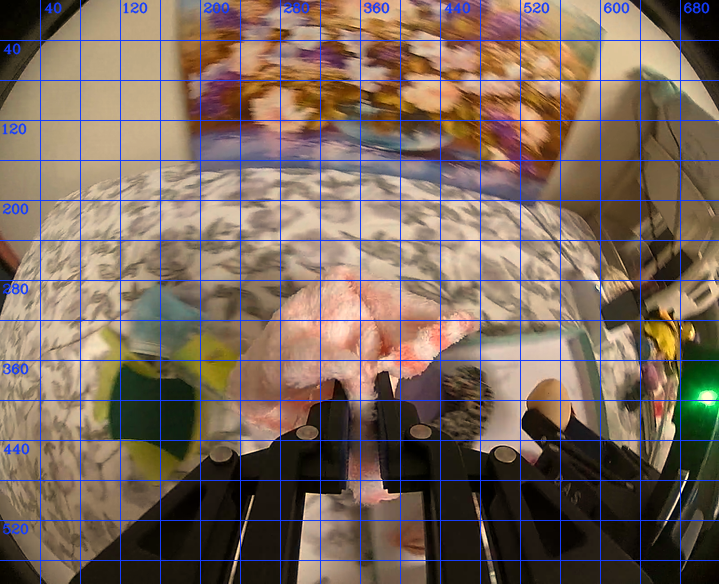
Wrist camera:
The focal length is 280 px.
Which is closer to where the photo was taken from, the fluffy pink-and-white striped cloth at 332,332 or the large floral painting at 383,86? The fluffy pink-and-white striped cloth.
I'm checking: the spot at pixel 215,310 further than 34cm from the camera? No.
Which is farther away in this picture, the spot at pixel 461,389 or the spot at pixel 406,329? The spot at pixel 461,389.
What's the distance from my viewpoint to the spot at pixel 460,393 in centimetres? 20.5cm.
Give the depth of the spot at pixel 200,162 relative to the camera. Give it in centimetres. 34.5cm.
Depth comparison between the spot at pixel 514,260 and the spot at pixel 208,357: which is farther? The spot at pixel 514,260.
